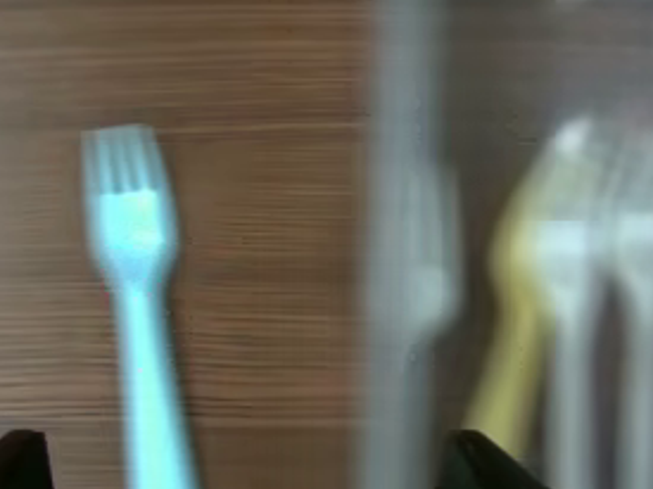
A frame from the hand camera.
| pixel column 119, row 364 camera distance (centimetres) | 27.7 |
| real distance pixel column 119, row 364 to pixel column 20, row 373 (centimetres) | 3.6 |
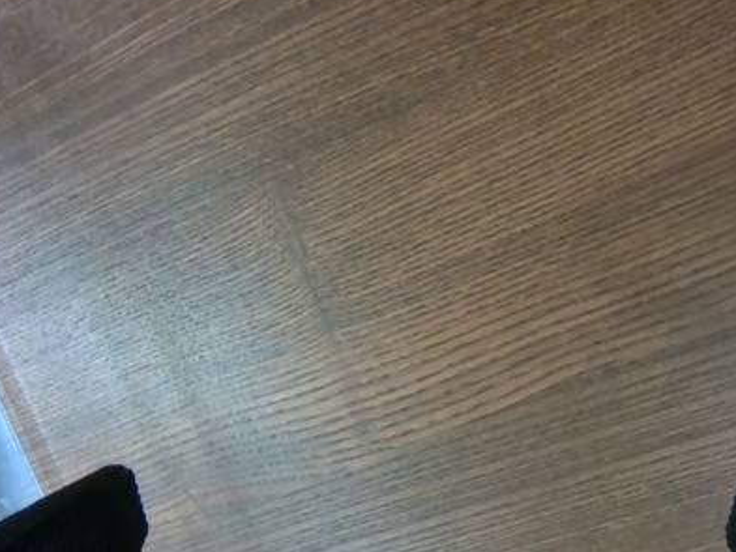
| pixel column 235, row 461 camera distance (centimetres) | 22.4 |
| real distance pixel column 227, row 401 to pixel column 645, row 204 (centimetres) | 15.7 |
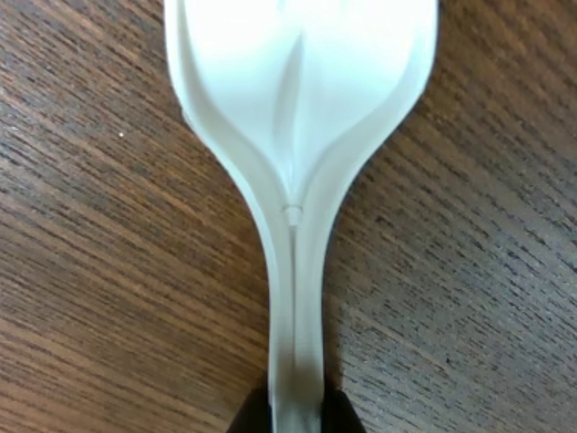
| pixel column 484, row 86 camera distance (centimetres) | 7.1 |
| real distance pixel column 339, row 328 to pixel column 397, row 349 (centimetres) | 1.2 |
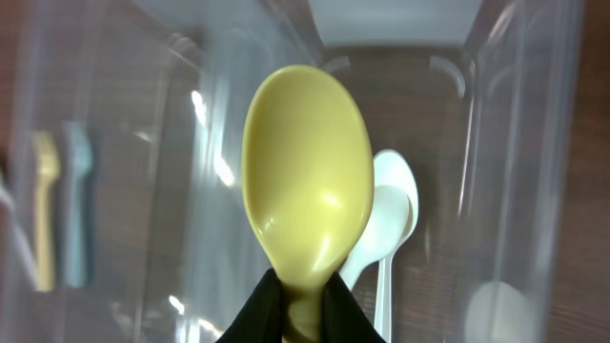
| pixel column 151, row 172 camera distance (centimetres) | 27.5 |
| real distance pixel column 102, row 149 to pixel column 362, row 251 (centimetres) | 26.0 |
